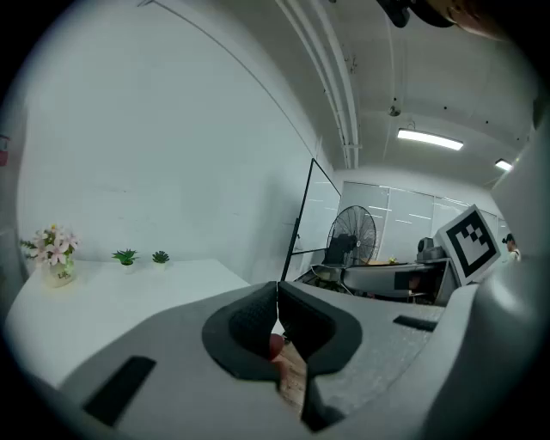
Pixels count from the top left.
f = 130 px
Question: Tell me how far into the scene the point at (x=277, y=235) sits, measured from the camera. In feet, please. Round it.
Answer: 5 ft

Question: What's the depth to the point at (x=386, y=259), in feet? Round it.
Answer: 8 ft

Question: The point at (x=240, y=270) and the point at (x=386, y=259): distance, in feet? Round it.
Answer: 11 ft

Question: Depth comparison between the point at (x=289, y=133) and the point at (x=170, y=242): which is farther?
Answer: The point at (x=289, y=133)

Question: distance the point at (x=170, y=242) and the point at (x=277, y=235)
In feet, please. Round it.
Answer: 3 ft

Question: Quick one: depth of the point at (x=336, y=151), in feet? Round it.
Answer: 10 ft

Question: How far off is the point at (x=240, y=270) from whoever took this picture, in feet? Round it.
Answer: 4 ft

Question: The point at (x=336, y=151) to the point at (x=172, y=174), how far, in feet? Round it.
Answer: 12 ft

